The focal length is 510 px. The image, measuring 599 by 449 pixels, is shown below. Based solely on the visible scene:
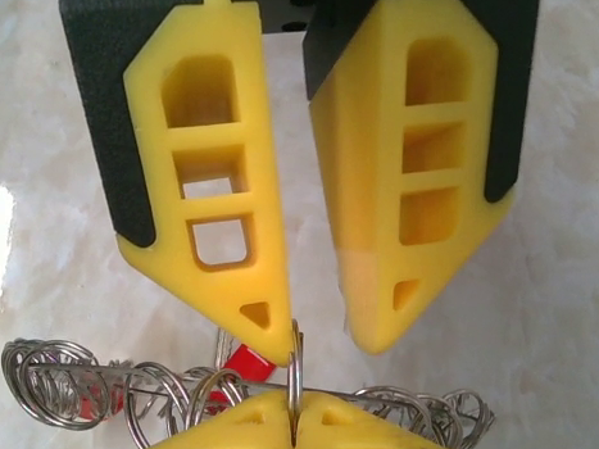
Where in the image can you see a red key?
(250, 361)

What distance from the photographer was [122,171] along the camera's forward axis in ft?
0.242

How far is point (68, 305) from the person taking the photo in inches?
10.19

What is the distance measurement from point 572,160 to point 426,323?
17.5cm

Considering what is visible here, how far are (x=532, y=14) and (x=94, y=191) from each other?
256mm

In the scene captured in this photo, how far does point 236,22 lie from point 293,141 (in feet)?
0.832

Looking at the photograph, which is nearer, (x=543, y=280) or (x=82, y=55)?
(x=82, y=55)

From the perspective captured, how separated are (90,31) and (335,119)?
5.3cm

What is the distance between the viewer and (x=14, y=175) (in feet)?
0.913

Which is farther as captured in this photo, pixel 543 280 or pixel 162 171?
pixel 543 280

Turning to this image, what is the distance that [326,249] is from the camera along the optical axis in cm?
30.0

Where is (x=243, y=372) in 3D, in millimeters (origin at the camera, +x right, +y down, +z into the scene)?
(-29, 76, 257)

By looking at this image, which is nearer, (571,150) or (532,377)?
(532,377)

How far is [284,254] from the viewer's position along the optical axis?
0.083 metres

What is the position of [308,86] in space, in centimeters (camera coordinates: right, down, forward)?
(0.2, -3.5, 12.8)

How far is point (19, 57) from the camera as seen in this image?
1.002ft

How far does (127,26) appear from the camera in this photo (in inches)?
2.67

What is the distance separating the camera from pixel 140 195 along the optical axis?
0.075 meters
